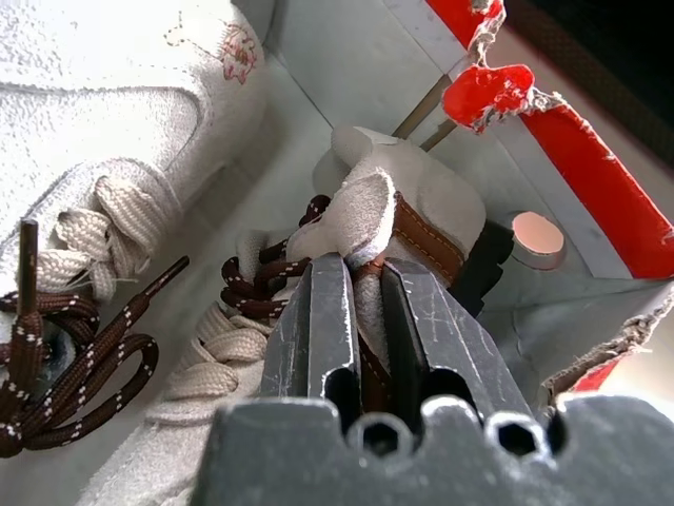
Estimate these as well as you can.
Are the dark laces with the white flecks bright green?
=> No, they're dark brown.
The spot at pixel x=46, y=399 is how far from the camera, in centimeters?
=> 8.7
Please tell me the depth of the shoe @ x=394, y=205 as seen from the camera. [centimeters]
=> 10.2
Which object lies further away from the lens, the spot at pixel x=113, y=219 or the spot at pixel x=565, y=315?
=> spot at pixel x=565, y=315
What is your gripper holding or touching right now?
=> The gripper's jaws are around the tongue of a light-coloured shoe with brown trim.
The spot at pixel x=71, y=354 or the spot at pixel x=317, y=361, farther from camera?
=> spot at pixel x=71, y=354
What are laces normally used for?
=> Fastening shoes.
